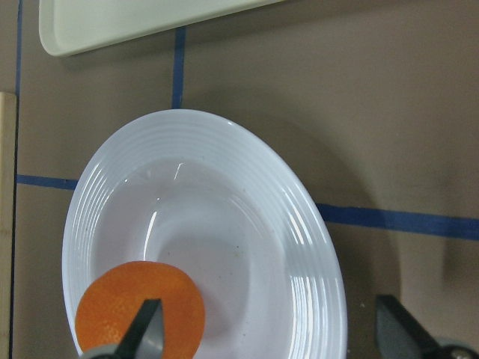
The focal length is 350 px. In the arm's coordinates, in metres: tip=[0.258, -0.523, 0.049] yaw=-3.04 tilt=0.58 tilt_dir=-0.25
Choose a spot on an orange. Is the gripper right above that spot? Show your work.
Orange: pixel (110, 303)
Going straight down, the gripper lands at: (290, 292)
Error right in the picture: about -0.093 m
Error up in the picture: about -0.008 m
Picture right, in the arm's axes = (cos(yaw), sin(yaw)) = (cos(-3.04), sin(-3.04)) = (-0.995, -0.101)
Picture up, in the arm's axes = (-sin(yaw), cos(yaw)) = (0.101, -0.995)
Move = error right * picture right + error up * picture up = -0.093 * (-0.995, -0.101) + (-0.008) * (0.101, -0.995) = (0.092, 0.017) m
Goal = tip + move = (0.258, -0.523) + (0.092, 0.017) = (0.350, -0.506) m
Distance to move = sqrt(0.092^2 + 0.017^2) = 0.094 m
Lined up (within 0.02 m)? 0.094 >= 0.02, so no
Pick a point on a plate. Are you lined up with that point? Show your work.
Plate: pixel (183, 190)
Going straight down, the gripper lands at: (290, 292)
Error right in the picture: about -0.079 m
Error up in the picture: about 0.057 m
Picture right, in the arm's axes = (cos(yaw), sin(yaw)) = (cos(-3.04), sin(-3.04)) = (-0.995, -0.101)
Picture up, in the arm's axes = (-sin(yaw), cos(yaw)) = (0.101, -0.995)
Move = error right * picture right + error up * picture up = -0.079 * (-0.995, -0.101) + 0.057 * (0.101, -0.995) = (0.084, -0.049) m
Goal = tip + move = (0.258, -0.523) + (0.084, -0.049) = (0.342, -0.572) m
Distance to move = sqrt(0.084^2 + (-0.049)^2) = 0.097 m
Lined up (within 0.02 m)? 0.097 >= 0.02, so no
